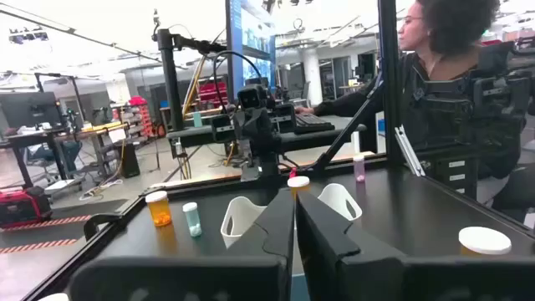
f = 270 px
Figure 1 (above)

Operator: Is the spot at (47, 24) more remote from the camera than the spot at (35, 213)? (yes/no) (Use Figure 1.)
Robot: yes
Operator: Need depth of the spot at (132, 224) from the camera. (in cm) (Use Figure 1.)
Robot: 55 centimeters
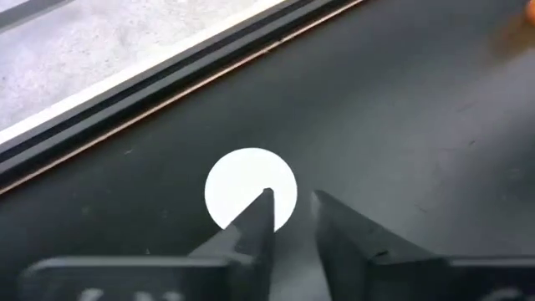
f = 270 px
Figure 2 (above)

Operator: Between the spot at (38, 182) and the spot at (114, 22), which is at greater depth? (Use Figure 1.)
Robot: the spot at (114, 22)
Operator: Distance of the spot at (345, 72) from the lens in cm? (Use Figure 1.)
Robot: 362 centimeters
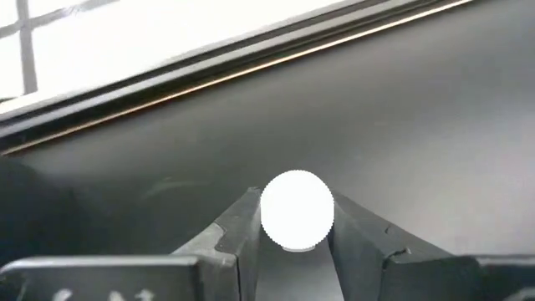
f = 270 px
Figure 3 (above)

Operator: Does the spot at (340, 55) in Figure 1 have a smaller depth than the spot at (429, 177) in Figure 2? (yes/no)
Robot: no
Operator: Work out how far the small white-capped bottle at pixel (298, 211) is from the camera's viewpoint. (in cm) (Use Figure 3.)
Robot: 10 centimeters
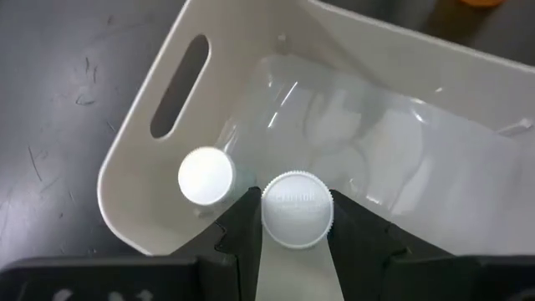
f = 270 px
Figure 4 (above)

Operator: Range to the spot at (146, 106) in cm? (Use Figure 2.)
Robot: 21 centimeters
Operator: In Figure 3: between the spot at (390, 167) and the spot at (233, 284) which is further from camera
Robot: the spot at (390, 167)
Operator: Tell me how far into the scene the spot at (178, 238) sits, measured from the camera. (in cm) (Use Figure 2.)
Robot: 19 centimeters
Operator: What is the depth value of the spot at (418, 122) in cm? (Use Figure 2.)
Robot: 22 centimeters
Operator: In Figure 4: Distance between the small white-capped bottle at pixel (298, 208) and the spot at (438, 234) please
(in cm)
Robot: 11 centimeters
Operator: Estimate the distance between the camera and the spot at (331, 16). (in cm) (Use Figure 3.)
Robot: 22 centimeters
